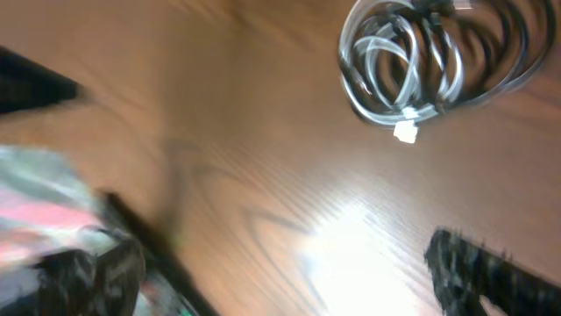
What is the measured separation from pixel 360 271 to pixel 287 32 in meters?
0.28

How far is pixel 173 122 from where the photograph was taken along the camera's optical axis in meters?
0.47

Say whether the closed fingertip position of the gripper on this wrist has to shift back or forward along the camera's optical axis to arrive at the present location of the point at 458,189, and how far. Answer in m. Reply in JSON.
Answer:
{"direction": "forward", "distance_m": 0.141}

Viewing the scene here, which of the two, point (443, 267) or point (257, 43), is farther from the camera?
point (257, 43)

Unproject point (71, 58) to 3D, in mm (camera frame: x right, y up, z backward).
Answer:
(-533, 253, -727)

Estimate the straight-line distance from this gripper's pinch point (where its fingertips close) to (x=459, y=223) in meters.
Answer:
0.21

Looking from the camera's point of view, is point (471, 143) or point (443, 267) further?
point (471, 143)

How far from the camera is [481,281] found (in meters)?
0.07

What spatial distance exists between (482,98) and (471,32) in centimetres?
5.5

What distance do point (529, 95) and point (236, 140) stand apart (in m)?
0.30

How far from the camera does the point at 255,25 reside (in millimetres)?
362

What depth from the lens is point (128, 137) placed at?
21.89 inches

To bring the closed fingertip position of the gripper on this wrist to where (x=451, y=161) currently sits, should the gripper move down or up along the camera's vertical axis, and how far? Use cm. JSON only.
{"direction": "up", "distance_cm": 3.1}

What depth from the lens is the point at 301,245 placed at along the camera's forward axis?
32.6cm

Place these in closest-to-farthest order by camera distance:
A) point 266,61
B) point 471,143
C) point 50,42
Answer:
1. point 471,143
2. point 266,61
3. point 50,42

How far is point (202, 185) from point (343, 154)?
227 millimetres

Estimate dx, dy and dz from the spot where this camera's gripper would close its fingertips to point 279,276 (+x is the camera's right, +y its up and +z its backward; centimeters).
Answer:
(0.2, -11.1, -25.1)

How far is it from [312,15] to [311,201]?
0.21 m

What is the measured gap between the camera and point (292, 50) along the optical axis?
33.0 cm

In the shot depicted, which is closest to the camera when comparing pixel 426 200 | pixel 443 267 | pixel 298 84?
pixel 443 267

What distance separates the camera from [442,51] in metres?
0.24

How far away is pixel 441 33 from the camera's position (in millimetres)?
240

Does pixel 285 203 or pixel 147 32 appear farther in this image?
pixel 147 32

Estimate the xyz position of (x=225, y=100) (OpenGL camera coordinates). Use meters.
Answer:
(-0.073, 0.078, -0.396)

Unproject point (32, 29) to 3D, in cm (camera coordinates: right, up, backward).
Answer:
(-57.9, 30.0, -66.6)

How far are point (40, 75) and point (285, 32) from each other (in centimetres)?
24.4

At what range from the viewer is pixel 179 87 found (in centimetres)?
45.8
